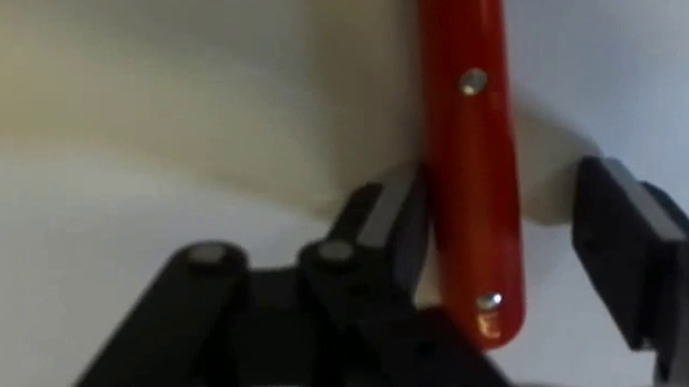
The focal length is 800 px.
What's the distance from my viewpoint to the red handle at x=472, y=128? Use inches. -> Roughly 5.7 inches.
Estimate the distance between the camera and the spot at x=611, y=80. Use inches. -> Roughly 6.3 inches.
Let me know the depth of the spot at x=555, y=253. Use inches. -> Roughly 7.0 inches.
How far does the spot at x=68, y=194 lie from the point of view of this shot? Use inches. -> Roughly 6.4 inches.
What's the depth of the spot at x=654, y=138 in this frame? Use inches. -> Roughly 6.6 inches.
